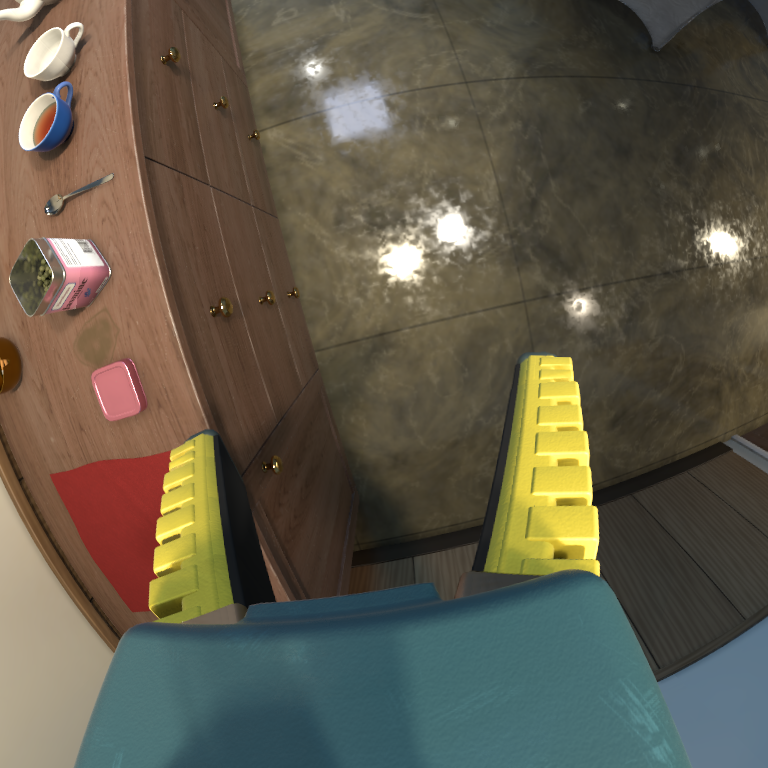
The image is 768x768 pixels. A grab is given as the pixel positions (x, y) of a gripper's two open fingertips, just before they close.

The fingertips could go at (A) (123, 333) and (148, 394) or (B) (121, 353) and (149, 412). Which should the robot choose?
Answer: B

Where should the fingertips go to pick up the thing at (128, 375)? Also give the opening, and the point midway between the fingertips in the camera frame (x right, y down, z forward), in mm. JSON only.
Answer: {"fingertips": [[108, 359], [133, 418]], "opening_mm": 89, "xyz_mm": [-364, 8, 464]}

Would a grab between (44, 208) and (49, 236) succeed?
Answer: No

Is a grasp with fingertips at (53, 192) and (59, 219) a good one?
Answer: Yes

